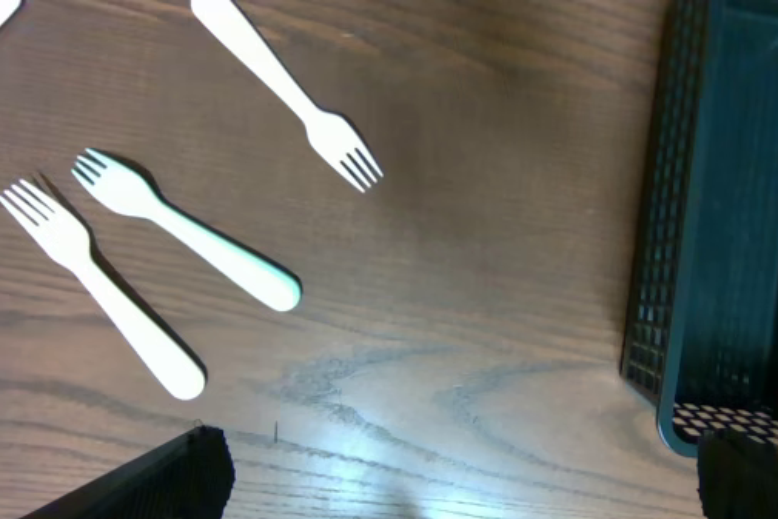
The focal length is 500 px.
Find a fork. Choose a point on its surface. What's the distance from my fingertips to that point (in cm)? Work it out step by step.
Where the fingertips would meet: at (451, 454), depth ≈ 9.5 cm
Fork: at (40, 214), depth ≈ 30.1 cm
Ahead = object depth − fingertip depth = 30.1 − 9.5 = 20.6 cm
Right of the fingertips ≈ -25.2 cm
Down from the fingertips ≈ -7.2 cm
Total distance = √(ahead² + right² + down²) = √(20.6² + (-25.2)² + (-7.2)²) = 33.3 cm
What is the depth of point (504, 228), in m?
0.326
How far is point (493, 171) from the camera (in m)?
0.325
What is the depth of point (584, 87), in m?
0.330
